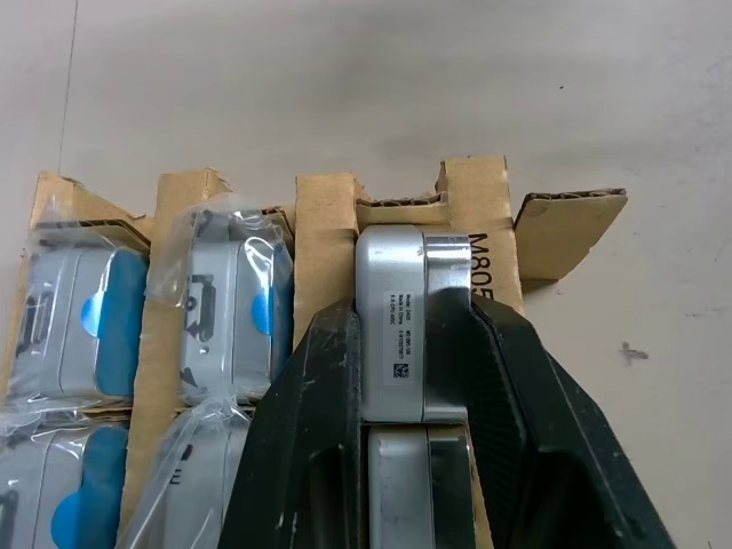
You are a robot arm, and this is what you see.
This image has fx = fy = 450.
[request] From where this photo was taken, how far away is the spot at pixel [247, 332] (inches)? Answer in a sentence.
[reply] The depth of the spot at pixel [247, 332] is 4.4 inches.
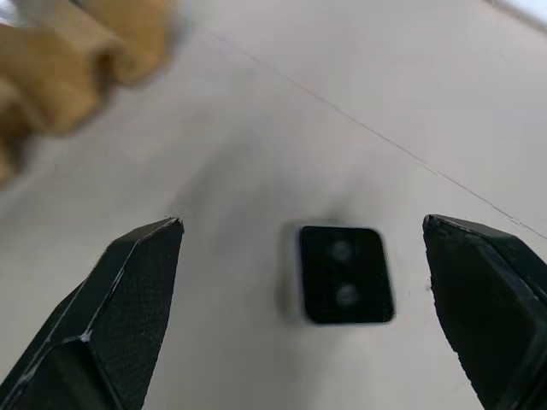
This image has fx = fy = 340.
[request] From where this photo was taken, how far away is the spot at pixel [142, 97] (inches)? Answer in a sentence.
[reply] The depth of the spot at pixel [142, 97] is 7.1 inches.
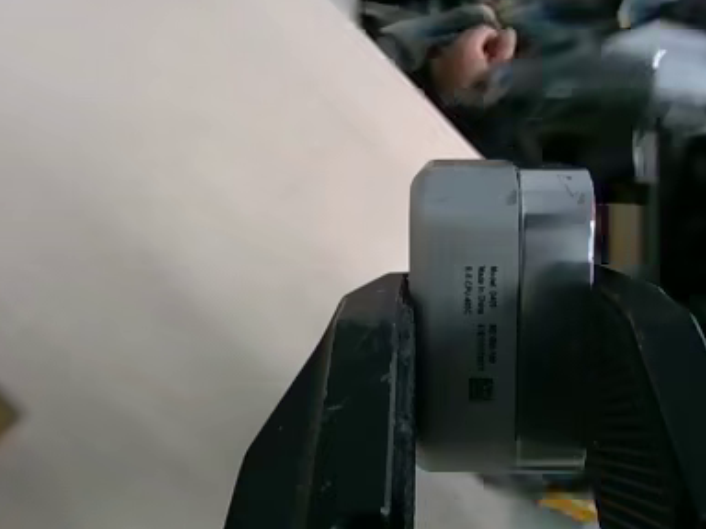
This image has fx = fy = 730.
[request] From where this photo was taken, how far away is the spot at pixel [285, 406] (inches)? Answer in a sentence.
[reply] The depth of the spot at pixel [285, 406] is 2.9 inches.
